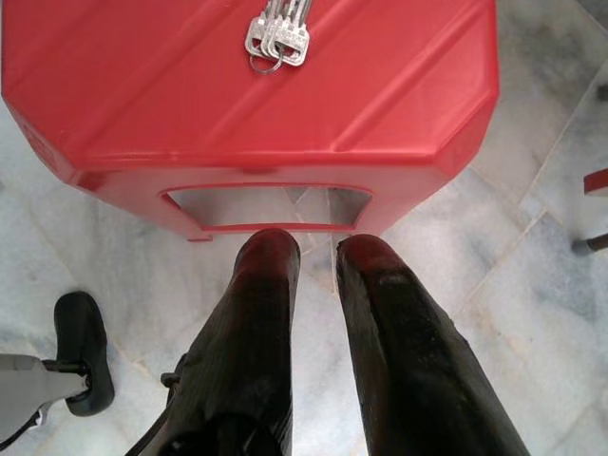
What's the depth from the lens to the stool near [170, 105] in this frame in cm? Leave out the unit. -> 20
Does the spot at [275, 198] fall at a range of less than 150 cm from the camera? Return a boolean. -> true
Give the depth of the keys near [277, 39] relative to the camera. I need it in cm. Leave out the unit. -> 19
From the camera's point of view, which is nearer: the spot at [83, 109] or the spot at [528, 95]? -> spot at [83, 109]
